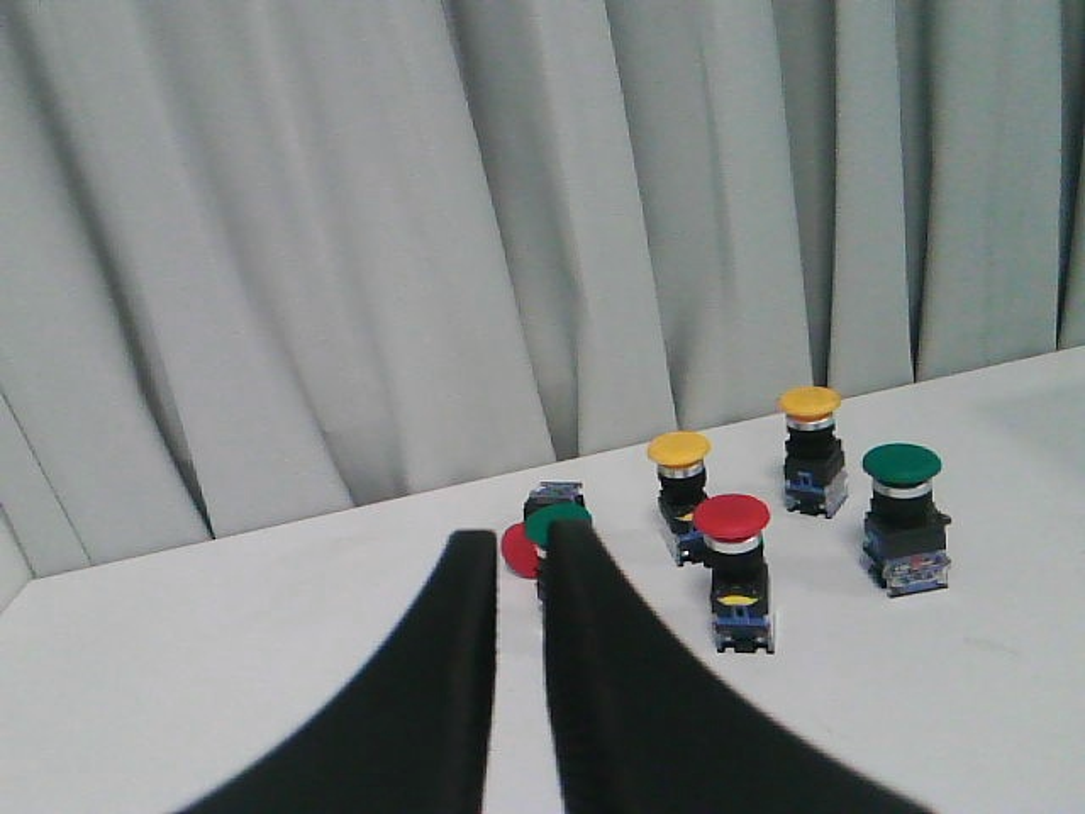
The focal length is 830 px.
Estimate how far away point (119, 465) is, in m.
0.635
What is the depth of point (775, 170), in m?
0.615
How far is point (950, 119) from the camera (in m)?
0.618
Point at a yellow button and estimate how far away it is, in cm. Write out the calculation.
Position in the image: (675, 450)
Opposite edges: (648, 449), (709, 449)
Size in the image = 709 − 648 = 61 px
Real size ≈ 3.6 cm
Distance from the camera = focal length × real size ÷ size in the image = 830 × 3.6 ÷ 61 = 49.0 cm
